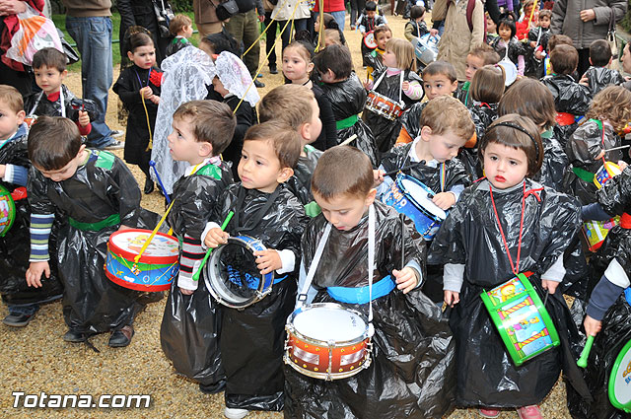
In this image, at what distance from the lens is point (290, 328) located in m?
2.28

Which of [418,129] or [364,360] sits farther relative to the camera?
[418,129]

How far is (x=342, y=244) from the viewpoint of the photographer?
251 centimetres

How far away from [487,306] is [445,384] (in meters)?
0.43

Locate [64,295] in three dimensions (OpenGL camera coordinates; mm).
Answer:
(-1492, -510, -3543)

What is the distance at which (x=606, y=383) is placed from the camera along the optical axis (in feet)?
8.56

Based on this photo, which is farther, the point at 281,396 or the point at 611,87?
the point at 611,87

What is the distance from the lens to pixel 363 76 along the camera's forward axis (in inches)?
463

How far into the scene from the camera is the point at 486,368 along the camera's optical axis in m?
2.78

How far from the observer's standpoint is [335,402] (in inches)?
104

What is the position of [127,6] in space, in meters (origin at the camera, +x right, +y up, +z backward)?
(-2.11, 2.28, -6.68)

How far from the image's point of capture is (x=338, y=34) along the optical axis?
836cm

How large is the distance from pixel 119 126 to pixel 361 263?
19.4 ft

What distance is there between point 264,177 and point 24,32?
3.36m

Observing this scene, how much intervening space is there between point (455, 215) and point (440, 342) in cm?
59

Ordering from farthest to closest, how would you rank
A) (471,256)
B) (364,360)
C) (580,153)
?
(580,153) > (471,256) > (364,360)

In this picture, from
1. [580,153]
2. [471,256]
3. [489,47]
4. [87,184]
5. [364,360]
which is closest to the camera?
[364,360]

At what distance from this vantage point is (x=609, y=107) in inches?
166

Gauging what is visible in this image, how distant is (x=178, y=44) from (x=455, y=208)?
4152 millimetres

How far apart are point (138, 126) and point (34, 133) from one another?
87.9 inches

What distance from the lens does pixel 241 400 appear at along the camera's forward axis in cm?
305

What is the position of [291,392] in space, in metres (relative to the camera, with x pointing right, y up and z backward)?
(-0.11, -0.83, -2.69)
